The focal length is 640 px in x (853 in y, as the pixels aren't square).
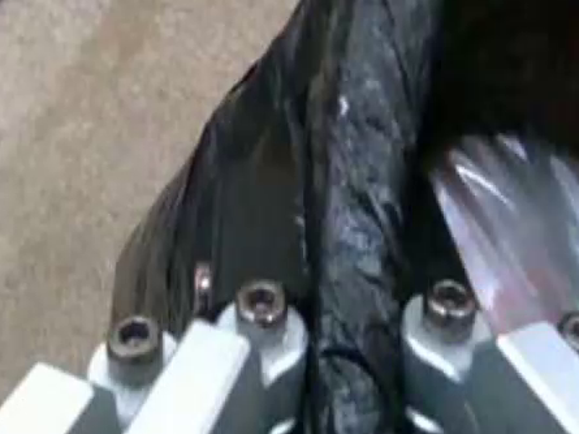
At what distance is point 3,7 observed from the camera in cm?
54.5

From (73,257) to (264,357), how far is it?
0.401m

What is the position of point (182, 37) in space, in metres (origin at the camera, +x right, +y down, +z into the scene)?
(-0.096, -0.122, 0.565)

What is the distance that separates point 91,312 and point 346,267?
38.4cm

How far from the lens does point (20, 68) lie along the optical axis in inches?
20.63

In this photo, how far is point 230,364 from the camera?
0.084 metres

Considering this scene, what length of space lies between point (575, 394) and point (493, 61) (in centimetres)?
15.2

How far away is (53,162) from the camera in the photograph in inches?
19.42

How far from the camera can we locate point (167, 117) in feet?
1.727

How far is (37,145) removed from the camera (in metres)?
0.496

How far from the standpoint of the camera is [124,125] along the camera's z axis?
0.518 meters

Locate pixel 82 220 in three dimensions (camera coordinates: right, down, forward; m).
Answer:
(-0.157, 0.002, 0.476)

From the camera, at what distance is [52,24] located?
54.9 cm

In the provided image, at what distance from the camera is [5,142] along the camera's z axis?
493mm

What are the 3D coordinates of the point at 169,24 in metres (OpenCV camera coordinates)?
(-0.109, -0.132, 0.569)
